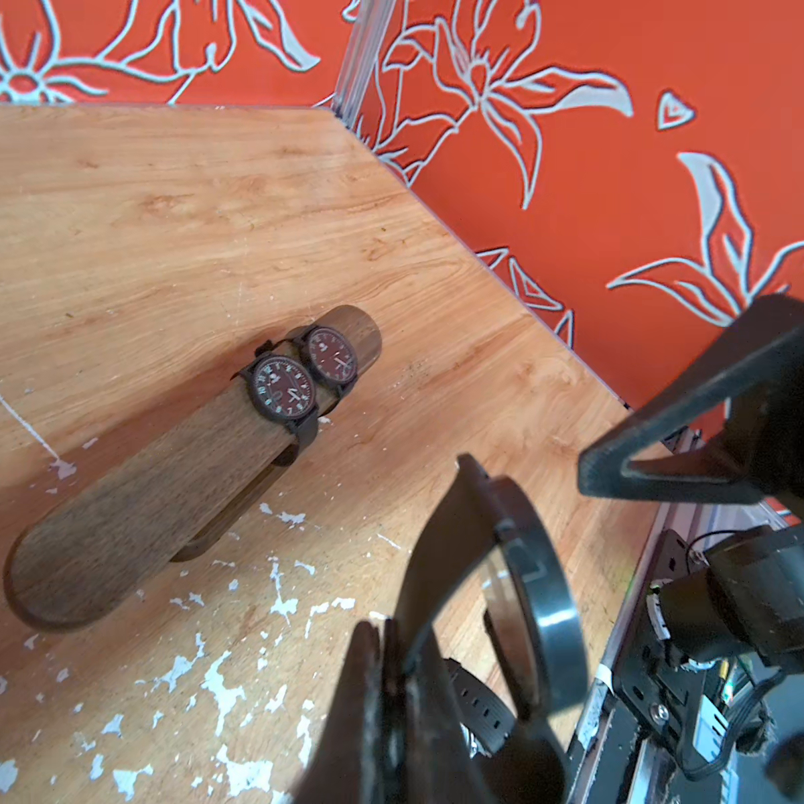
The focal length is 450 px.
The physical width of the stand comes out to 5 cm.
From the viewpoint of this photo, the stand is 23 cm away.
